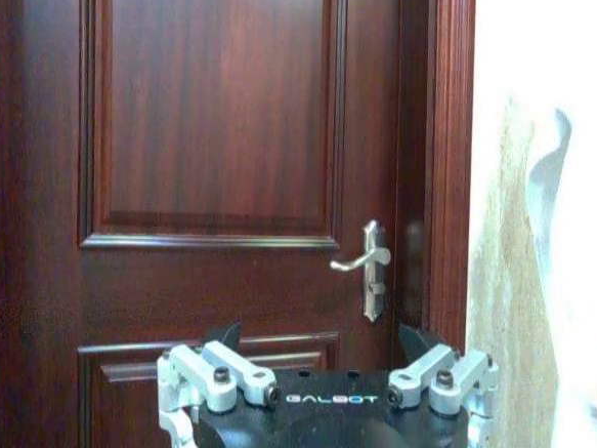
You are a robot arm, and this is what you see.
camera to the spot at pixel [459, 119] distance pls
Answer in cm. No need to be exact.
56 centimeters.
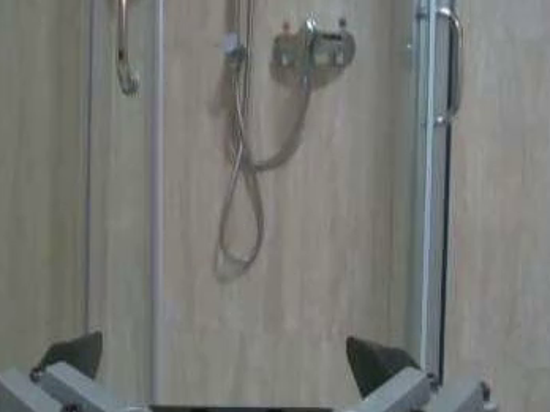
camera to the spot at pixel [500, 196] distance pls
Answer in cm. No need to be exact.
130 centimeters.
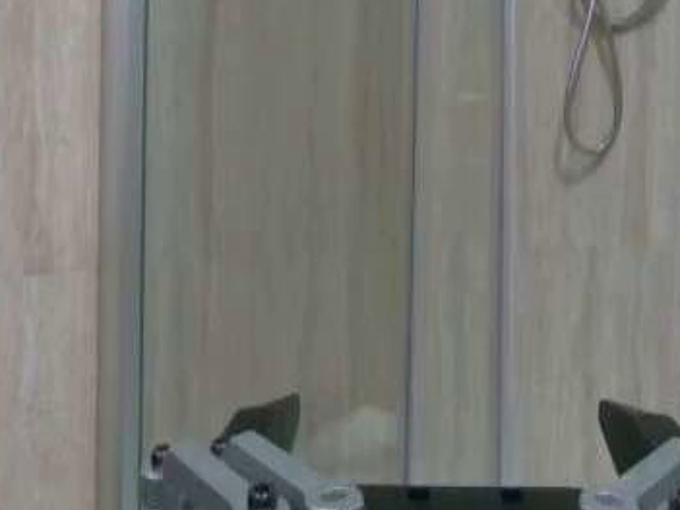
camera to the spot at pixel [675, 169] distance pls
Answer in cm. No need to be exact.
114 centimeters.
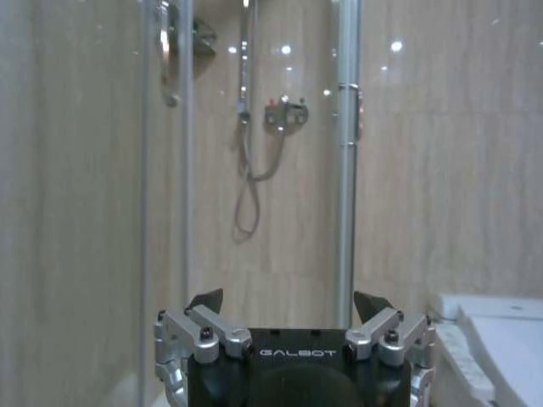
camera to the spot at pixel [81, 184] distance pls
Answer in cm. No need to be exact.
66 centimeters.
